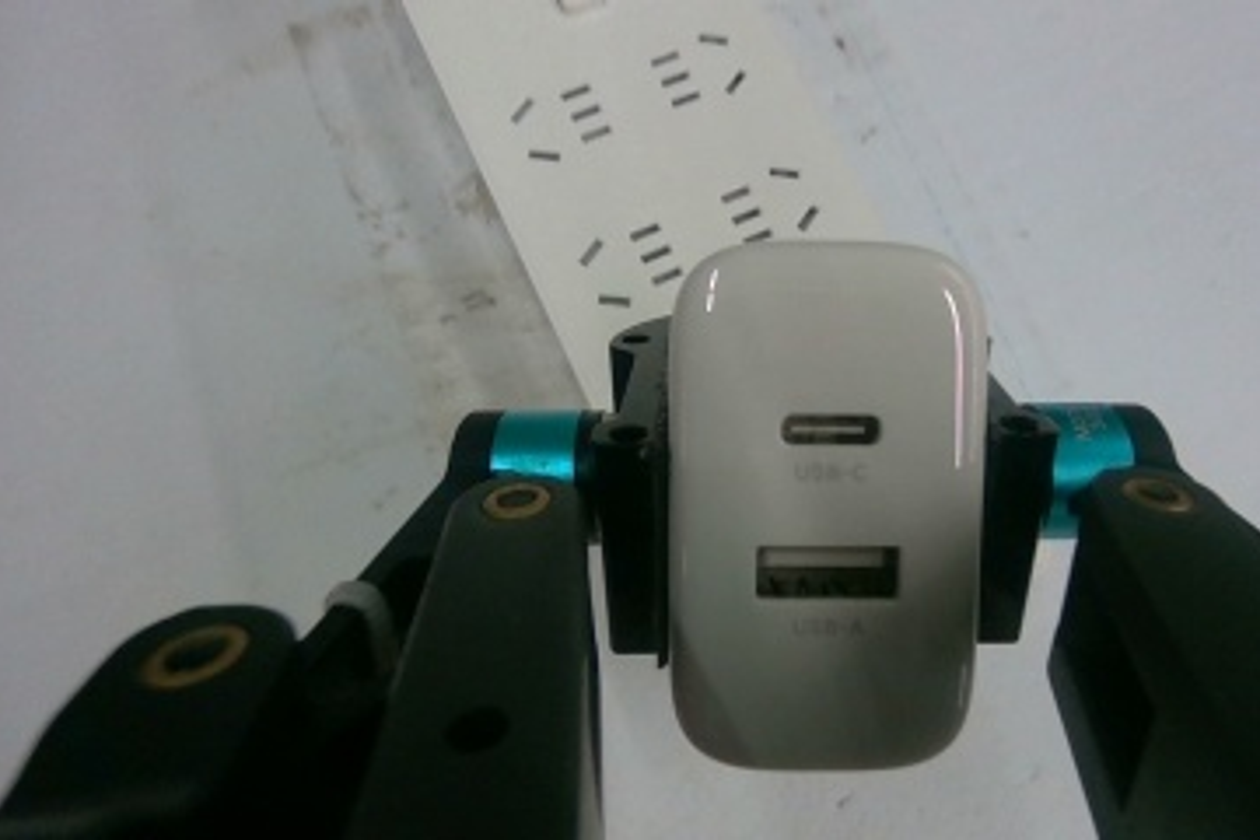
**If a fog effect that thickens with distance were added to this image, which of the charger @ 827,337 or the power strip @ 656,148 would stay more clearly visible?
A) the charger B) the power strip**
A) the charger

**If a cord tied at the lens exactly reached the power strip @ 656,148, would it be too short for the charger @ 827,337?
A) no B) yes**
A) no

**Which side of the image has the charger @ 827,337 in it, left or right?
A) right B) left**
A) right

